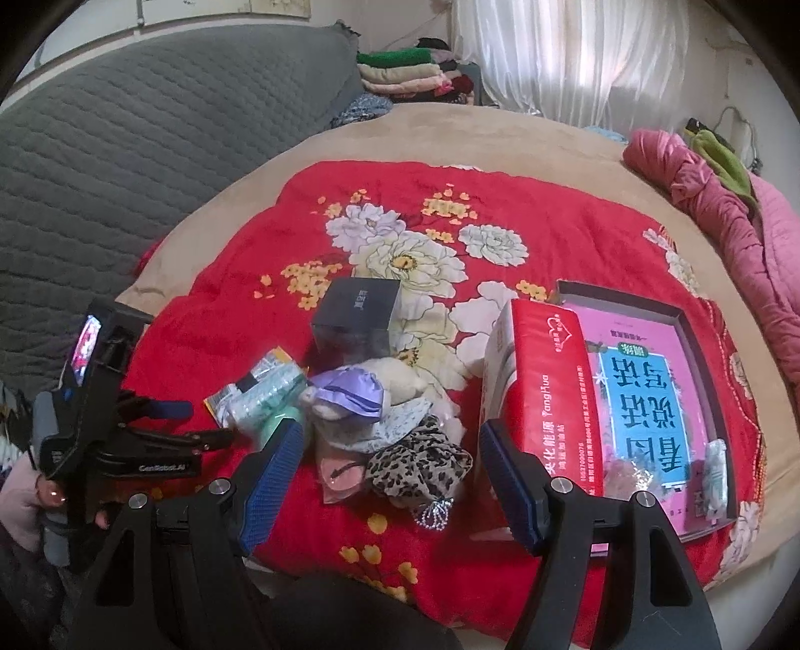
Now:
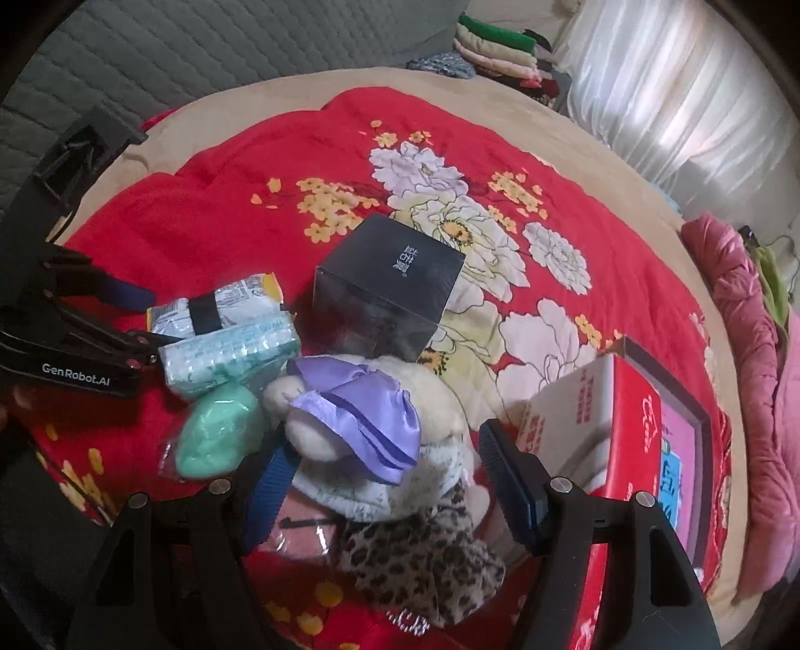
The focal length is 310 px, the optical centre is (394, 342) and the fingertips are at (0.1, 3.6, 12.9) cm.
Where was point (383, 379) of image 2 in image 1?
[357, 370]
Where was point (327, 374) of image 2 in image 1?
[326, 378]
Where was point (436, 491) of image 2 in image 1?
[411, 421]
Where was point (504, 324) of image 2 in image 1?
[452, 313]
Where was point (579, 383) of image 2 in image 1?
[497, 328]
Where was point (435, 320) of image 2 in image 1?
[386, 328]
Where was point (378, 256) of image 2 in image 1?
[344, 303]
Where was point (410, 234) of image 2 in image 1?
[361, 281]
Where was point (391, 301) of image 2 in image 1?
[360, 327]
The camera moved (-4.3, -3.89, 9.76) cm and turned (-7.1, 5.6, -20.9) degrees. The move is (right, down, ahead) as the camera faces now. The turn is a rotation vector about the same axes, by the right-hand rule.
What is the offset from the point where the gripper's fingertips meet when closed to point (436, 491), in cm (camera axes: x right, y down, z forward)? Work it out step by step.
Same point in image 1: (411, 421)
Lens distortion: too large to triangulate
Estimated depth ≈ 12.4 cm
Right of the camera ≈ 1.9 cm
Down from the camera ≈ 6.6 cm
From the fingertips = (right, down, depth) - fingertips = (1.9, 6.6, 12.4) - (0.1, 3.6, 12.9) = (1.8, 3.0, -0.5) cm
Between the fingers? no
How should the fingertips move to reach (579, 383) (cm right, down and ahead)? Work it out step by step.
Same point in image 1: (497, 328)
Lens distortion: too large to triangulate
Estimated depth ≈ 15.8 cm
Right of the camera ≈ 11.0 cm
Down from the camera ≈ 2.4 cm
From the fingertips = (right, down, depth) - fingertips = (11.0, 2.4, 15.8) - (0.1, 3.6, 12.9) = (10.9, -1.2, 2.9) cm
Between the fingers? no
